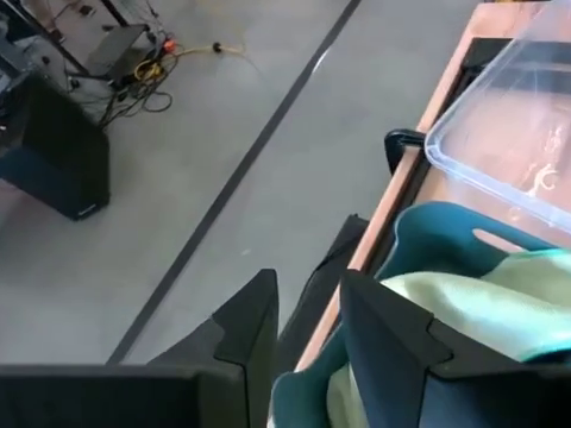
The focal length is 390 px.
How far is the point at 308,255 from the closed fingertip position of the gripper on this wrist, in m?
1.426

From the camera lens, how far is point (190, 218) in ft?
6.178

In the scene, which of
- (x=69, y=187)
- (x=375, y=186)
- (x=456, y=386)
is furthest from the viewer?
(x=69, y=187)

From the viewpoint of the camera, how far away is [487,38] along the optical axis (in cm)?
60.4

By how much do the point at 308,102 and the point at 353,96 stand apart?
23.5 centimetres

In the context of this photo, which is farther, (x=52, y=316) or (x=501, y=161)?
(x=52, y=316)

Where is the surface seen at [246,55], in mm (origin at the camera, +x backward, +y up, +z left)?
(-2383, 983, 241)

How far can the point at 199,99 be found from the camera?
2344 mm

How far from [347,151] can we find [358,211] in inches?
12.31

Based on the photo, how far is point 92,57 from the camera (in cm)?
292.1

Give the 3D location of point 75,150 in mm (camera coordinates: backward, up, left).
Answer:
(-2093, 352, 1164)

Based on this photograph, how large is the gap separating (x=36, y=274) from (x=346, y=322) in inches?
98.33

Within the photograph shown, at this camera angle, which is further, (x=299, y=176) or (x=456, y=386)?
(x=299, y=176)

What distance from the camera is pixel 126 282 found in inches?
72.45

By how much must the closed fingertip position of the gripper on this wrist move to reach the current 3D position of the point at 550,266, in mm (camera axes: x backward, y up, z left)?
(-220, -25, -217)

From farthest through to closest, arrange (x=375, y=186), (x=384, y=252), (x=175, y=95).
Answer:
(x=175, y=95), (x=375, y=186), (x=384, y=252)

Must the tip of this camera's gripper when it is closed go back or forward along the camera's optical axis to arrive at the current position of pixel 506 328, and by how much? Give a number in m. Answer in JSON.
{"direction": "forward", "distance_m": 0.206}

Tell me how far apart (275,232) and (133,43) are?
2138 mm

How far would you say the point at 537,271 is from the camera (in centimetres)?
34.0

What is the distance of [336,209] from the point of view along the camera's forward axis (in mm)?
1583

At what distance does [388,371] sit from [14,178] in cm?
222.0

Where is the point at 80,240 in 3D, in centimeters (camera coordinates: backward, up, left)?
(-212.4, -15.1, 115.6)

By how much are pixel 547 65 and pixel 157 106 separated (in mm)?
2332

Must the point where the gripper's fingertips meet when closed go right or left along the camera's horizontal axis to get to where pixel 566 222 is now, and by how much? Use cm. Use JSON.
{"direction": "right", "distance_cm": 21.6}

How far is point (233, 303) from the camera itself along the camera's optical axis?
0.081m

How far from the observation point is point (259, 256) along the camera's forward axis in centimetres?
161.7

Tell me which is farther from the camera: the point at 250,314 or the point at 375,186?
the point at 375,186
